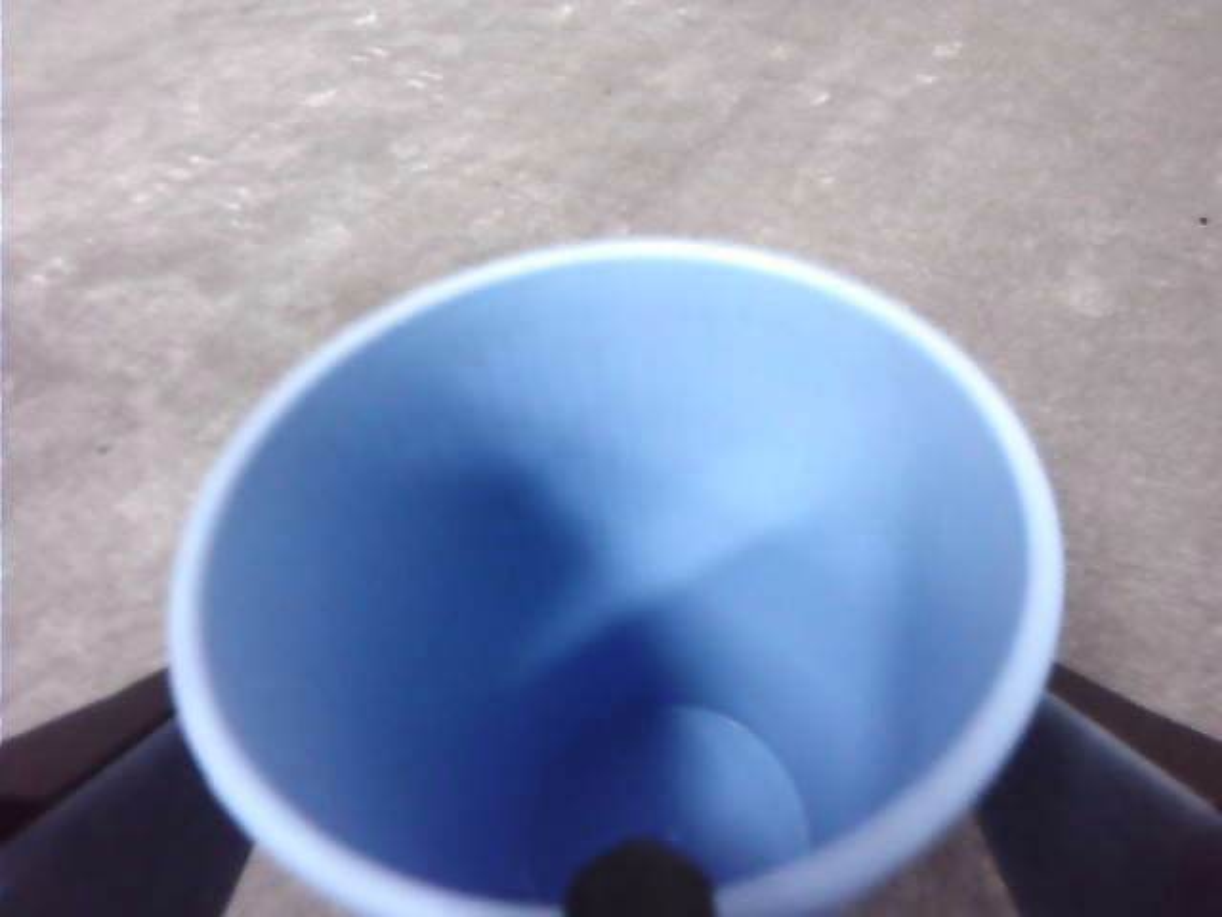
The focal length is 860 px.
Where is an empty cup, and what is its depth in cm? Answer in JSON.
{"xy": [611, 575], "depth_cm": 13.9}
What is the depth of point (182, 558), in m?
0.081
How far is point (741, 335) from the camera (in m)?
0.109
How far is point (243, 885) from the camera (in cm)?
16.6
